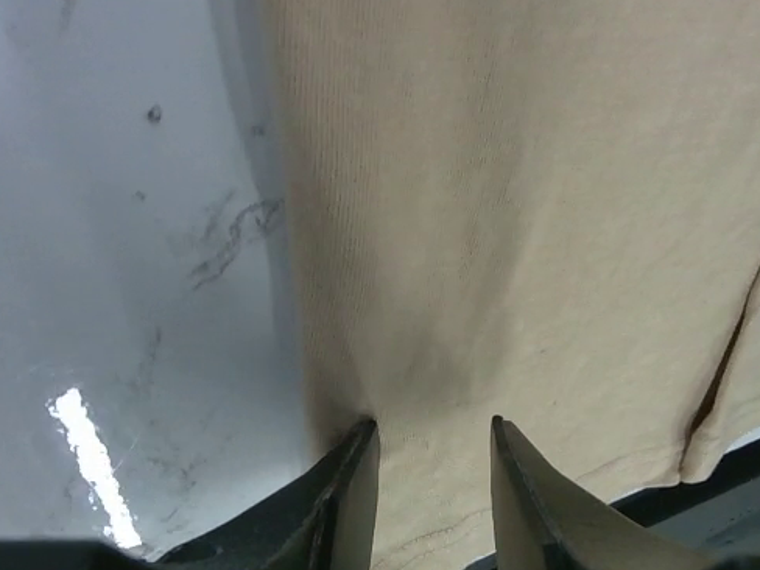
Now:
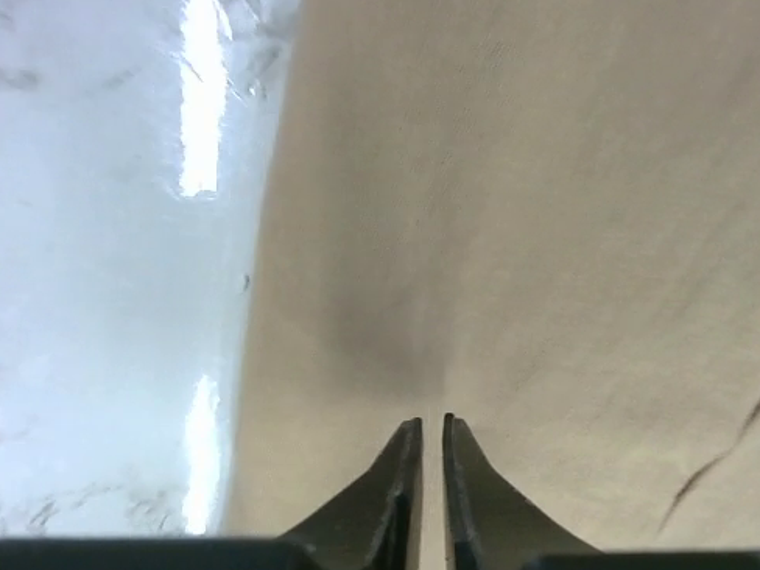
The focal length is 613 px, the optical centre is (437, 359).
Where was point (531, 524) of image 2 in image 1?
on the gripper
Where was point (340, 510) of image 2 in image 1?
on the gripper
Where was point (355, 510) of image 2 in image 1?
on the gripper
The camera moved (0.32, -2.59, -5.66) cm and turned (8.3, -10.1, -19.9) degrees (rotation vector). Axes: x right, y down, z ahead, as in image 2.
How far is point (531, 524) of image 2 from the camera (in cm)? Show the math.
Same point in image 1: it moves with the camera, so can't triangulate
Depth by eye ≈ 8.7 cm
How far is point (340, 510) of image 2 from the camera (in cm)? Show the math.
Same point in image 1: it moves with the camera, so can't triangulate
Depth by eye ≈ 9.2 cm
